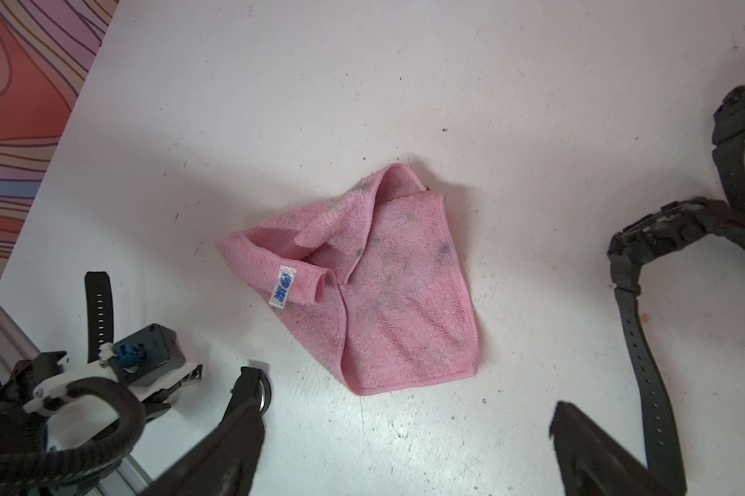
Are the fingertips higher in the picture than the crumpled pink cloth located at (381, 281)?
no
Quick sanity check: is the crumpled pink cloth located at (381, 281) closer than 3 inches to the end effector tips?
no
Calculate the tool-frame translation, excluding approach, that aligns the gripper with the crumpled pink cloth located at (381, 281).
left 1.0 inches, down 2.1 inches
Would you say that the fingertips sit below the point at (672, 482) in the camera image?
no
